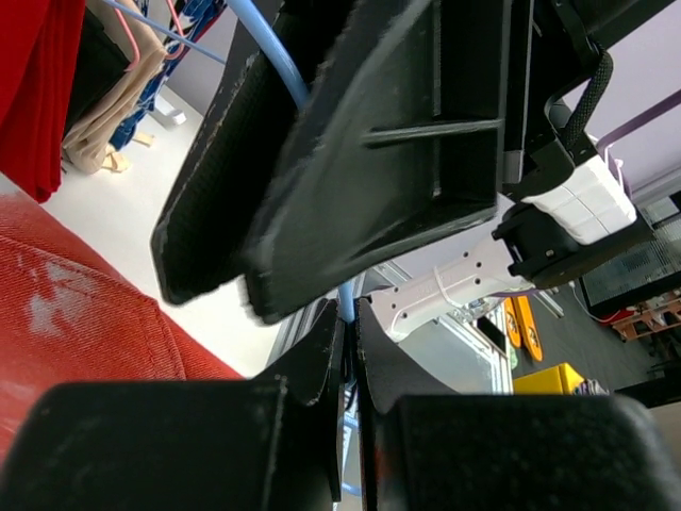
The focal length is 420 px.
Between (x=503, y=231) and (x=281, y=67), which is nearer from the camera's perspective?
(x=281, y=67)

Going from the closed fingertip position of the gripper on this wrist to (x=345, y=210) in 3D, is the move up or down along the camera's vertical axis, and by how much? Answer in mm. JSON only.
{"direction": "up", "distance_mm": 27}

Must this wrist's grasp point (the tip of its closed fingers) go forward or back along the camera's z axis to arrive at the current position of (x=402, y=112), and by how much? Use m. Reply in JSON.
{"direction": "back", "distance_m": 0.060}

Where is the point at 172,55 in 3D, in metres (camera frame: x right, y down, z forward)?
(-0.202, -0.233, 0.480)

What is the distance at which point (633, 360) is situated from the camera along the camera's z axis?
4.694 metres

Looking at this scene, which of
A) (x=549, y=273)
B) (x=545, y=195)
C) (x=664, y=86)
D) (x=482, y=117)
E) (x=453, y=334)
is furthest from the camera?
(x=453, y=334)

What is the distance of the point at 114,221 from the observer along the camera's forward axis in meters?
0.536

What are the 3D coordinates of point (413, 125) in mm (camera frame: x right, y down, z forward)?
(15, -30, 94)

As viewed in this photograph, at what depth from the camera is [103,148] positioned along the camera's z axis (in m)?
0.518

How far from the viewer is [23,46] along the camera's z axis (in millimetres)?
302

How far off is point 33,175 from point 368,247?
17.95 inches

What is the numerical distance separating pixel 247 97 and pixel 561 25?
0.536 feet

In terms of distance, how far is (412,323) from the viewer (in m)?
0.532

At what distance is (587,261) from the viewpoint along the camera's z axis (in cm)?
41.0

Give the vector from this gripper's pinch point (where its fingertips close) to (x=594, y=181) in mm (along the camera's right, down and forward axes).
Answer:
(192, -77, 171)

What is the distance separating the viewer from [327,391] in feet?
0.233

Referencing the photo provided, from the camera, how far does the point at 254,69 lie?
7.5 cm

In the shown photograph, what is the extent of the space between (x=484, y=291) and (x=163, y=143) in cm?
53.0

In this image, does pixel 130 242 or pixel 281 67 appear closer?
pixel 281 67

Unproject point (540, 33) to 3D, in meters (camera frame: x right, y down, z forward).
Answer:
(0.092, -0.106, 0.196)

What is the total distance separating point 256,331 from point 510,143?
53.5cm

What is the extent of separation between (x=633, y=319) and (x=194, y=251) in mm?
5220

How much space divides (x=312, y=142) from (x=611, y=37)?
0.202 meters

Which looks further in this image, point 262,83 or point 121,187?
point 121,187

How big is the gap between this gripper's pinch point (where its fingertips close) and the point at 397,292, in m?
0.404

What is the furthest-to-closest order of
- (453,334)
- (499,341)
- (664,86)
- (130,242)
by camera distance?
(499,341) → (453,334) → (664,86) → (130,242)

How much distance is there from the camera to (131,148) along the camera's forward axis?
1.992ft
